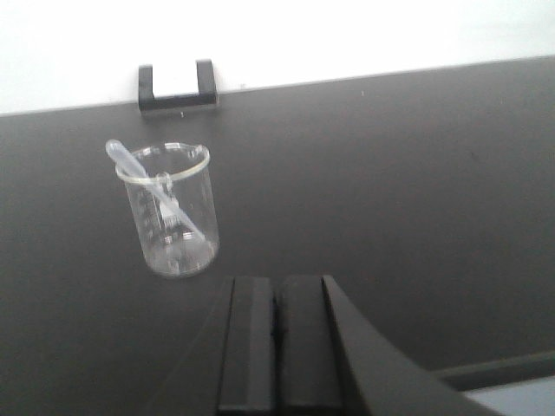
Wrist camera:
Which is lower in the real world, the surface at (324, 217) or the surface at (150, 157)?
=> The surface at (324, 217)
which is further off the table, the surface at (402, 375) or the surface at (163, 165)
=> The surface at (402, 375)
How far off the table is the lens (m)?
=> 0.229 meters
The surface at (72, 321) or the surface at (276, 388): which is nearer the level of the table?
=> The surface at (72, 321)
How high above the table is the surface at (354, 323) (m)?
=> 0.162 meters
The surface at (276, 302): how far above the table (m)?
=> 0.157 meters
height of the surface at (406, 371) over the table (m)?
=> 0.167 meters
